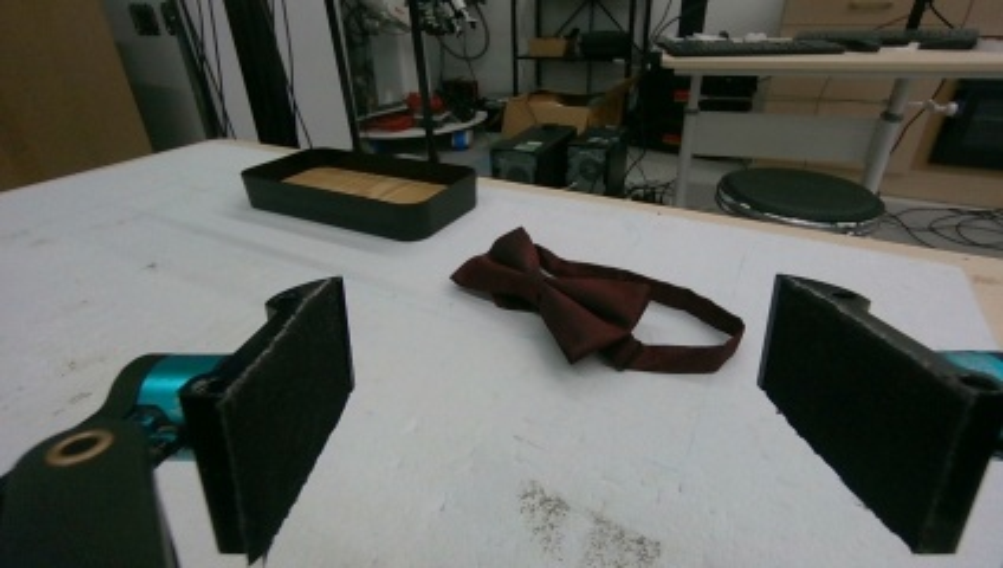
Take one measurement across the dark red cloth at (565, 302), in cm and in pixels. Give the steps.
Actual size ≈ 15.4 cm
Edge pixels: (464, 265), (724, 360)
Size in pixels = √((724 - 464)² + (360 - 265)²) = 277 px
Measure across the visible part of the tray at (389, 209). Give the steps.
Actual size ≈ 20.0 cm
Edge pixels: (241, 177), (469, 208)
Size in pixels = √((469 - 241)² + (208 - 177)²) = 230 px
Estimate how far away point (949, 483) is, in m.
0.063
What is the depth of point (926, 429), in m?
0.065
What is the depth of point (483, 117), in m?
3.243
